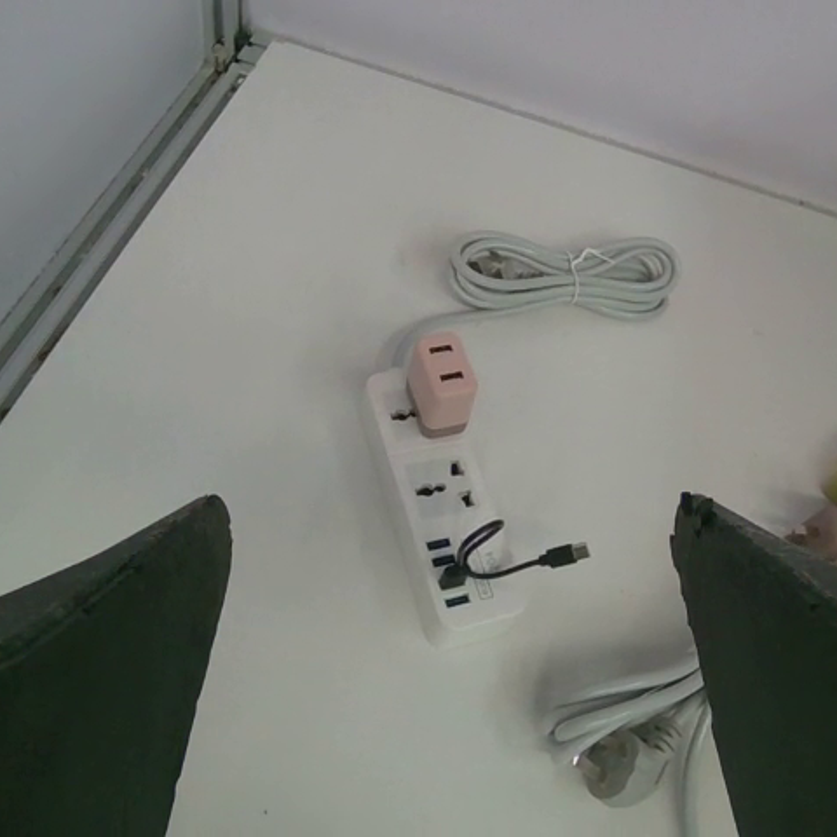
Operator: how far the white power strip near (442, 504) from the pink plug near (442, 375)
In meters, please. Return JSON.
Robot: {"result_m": 0.069}
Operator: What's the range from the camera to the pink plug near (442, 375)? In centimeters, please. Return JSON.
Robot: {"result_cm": 39.4}
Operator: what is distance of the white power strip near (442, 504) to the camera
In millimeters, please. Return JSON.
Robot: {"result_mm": 403}
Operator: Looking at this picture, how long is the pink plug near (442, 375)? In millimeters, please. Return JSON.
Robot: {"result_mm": 54}
